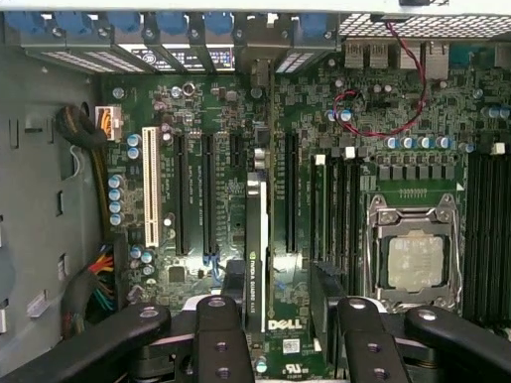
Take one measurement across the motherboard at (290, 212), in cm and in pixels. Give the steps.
Actual size ≈ 27.2 cm
Endpoints: (110, 223), (467, 203)
Apparent size = √((467 - 110)² + (223 - 203)²) = 358 px
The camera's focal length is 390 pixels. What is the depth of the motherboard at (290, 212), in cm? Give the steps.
Depth = focal length · actual size / apparent size = 390 · 27.2 / 358 = 29.6 cm
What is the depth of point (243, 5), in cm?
13.7
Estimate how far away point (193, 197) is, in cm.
29.1
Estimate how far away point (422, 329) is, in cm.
9.3
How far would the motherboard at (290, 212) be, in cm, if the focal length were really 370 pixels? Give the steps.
Depth = focal length · actual size / apparent size = 370 · 27.2 / 358 = 28.1 cm
